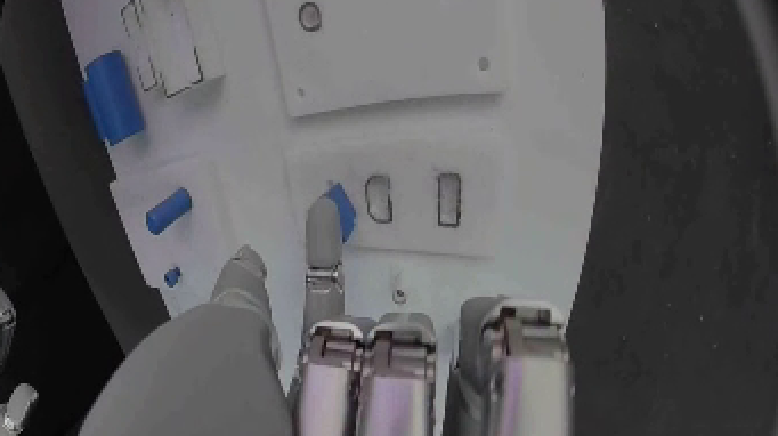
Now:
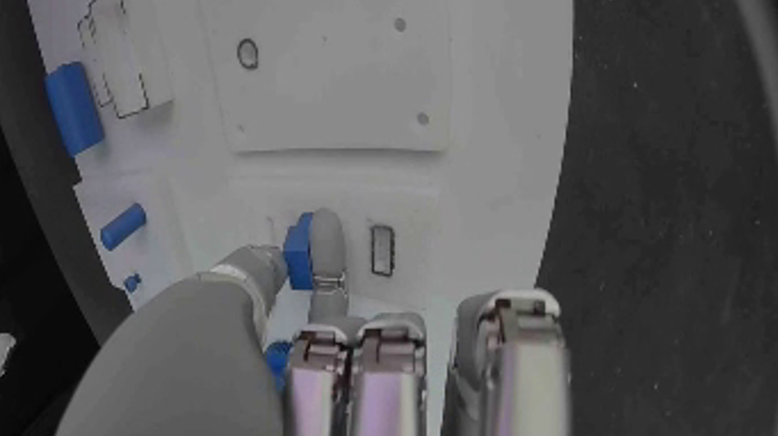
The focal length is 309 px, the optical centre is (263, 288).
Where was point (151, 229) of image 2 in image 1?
[197, 214]
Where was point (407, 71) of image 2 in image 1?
[465, 21]
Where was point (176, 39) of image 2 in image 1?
[230, 14]
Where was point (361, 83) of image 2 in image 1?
[424, 35]
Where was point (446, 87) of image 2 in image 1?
[501, 34]
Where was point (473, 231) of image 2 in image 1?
[533, 173]
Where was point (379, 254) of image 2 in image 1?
[446, 204]
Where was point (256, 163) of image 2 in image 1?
[315, 129]
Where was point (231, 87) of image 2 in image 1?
[291, 52]
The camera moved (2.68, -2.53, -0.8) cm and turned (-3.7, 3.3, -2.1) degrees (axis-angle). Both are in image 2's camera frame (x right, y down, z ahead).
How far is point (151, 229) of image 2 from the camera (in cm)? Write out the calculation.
Same point in image 1: (197, 214)
Lens distortion: too large to triangulate
Depth by eye: about 23.5 cm
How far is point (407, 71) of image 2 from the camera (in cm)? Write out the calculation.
Same point in image 1: (465, 21)
Lens distortion: too large to triangulate
Depth by eye: about 10.0 cm
